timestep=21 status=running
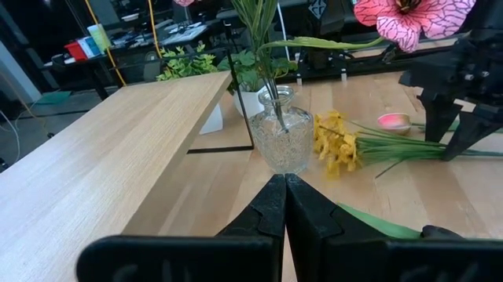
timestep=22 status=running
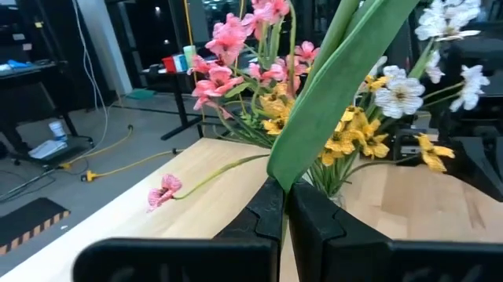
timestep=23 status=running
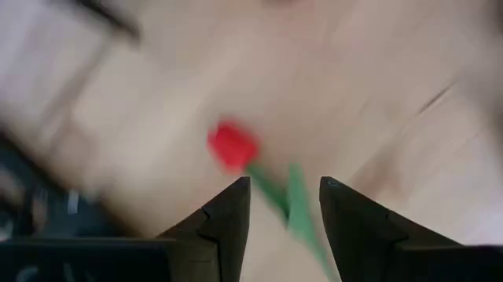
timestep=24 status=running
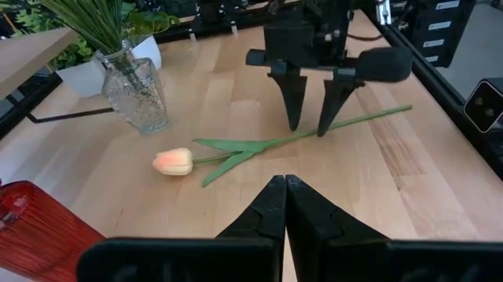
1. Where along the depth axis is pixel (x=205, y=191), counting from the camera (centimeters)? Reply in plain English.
Pixel (x=205, y=191) sits about 29.9 cm away.
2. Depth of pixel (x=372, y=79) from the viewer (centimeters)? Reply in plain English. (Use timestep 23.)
Its depth is about 21.0 cm.
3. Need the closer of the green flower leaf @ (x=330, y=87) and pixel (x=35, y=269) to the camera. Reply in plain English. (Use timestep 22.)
The green flower leaf @ (x=330, y=87) is closer to the camera.
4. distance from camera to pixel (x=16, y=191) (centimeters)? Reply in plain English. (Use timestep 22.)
About 226.8 cm.
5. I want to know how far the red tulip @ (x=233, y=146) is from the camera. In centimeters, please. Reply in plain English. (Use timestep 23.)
It's 20.2 cm away.
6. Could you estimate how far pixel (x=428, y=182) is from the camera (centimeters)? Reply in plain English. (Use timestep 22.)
Pixel (x=428, y=182) sits about 55.9 cm away.
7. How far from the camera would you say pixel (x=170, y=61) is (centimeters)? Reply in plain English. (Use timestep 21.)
47.0 cm from the camera.
